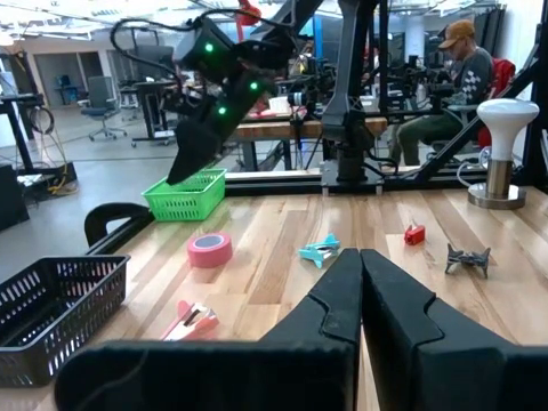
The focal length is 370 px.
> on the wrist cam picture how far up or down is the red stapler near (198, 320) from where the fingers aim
19 centimetres down
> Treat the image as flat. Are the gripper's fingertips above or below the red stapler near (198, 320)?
Above
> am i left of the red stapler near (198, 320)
No
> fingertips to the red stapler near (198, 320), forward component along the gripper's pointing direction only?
23 centimetres
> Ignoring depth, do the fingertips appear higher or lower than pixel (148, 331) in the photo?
Higher
